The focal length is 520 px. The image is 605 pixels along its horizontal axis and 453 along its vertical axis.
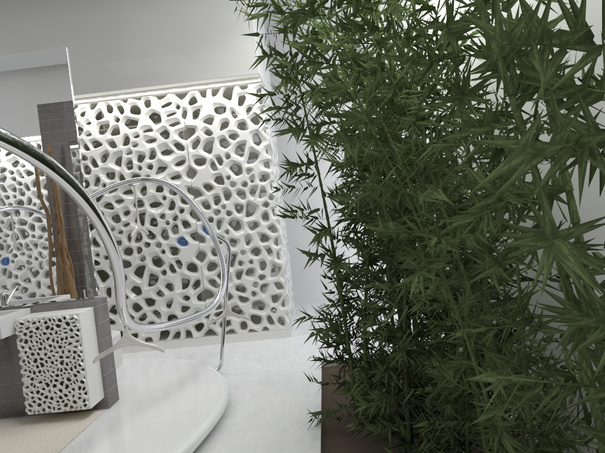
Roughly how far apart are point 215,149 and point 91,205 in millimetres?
4275

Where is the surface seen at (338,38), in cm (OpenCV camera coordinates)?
(17, -88, 244)

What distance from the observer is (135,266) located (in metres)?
6.45

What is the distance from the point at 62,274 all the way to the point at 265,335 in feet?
9.28

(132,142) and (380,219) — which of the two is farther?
(132,142)

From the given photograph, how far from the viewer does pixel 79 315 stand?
12.5 feet

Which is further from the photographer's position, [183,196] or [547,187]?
[183,196]

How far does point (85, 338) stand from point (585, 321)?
3640 millimetres

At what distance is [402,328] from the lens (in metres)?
3.09

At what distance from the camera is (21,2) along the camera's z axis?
597 centimetres

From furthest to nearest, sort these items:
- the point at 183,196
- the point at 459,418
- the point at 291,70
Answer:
the point at 183,196 > the point at 291,70 > the point at 459,418

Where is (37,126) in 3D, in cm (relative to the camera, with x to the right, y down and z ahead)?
(-209, -79, 414)

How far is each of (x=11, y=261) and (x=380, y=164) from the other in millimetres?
3030

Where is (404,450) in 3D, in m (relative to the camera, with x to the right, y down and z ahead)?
(0.62, 1.36, 3.19)

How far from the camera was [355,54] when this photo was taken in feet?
10.1

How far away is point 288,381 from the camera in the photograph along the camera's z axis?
15.5ft

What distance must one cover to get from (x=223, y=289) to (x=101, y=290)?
8.40 ft

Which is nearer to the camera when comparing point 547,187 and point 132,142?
point 547,187

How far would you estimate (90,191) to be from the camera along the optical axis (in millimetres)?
6423

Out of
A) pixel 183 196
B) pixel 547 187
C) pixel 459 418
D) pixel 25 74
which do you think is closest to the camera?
pixel 547 187

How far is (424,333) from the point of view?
3.90 meters

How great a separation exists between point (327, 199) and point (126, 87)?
375 centimetres

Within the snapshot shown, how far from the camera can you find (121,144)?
6.42 meters
